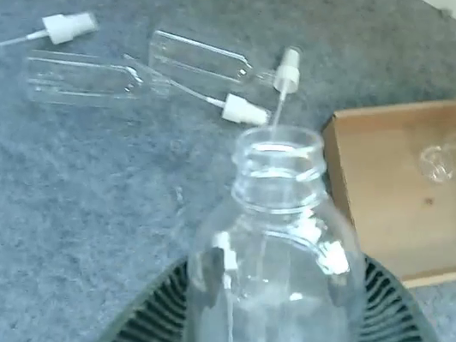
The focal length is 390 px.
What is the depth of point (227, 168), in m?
0.344
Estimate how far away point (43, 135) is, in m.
0.327
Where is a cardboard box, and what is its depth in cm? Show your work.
Location: (433, 233)
Edge pixels: (411, 104), (447, 280)
Size in the image = sqrt((447 - 411)^2 + (280 - 104)^2) = 180 px
Real size ≈ 15.3 cm
Distance from the camera = focal length * real size / size in the image = 390 * 15.3 / 180 = 33.1 cm
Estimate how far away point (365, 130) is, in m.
0.369
